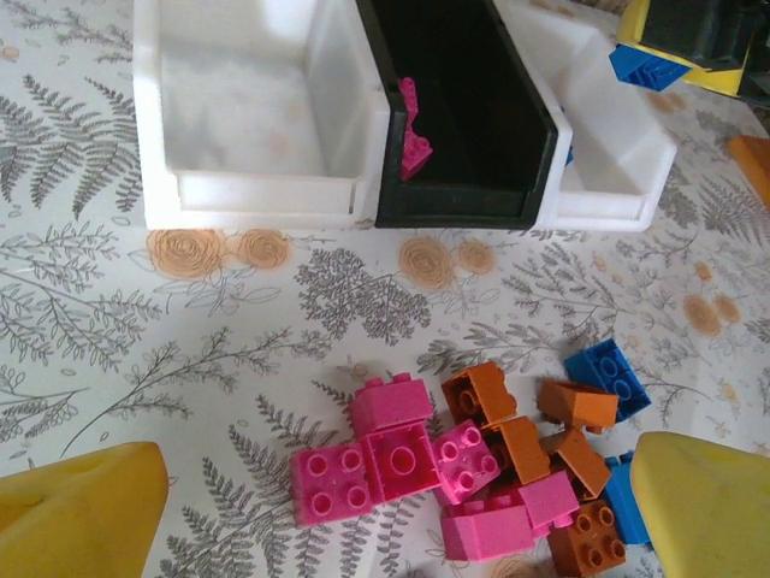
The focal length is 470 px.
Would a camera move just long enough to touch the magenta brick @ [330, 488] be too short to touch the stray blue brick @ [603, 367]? Yes
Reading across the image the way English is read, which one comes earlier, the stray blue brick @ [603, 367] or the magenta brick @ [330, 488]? The magenta brick
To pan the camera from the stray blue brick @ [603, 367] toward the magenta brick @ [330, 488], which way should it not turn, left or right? Right
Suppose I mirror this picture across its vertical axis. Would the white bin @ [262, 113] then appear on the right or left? Right
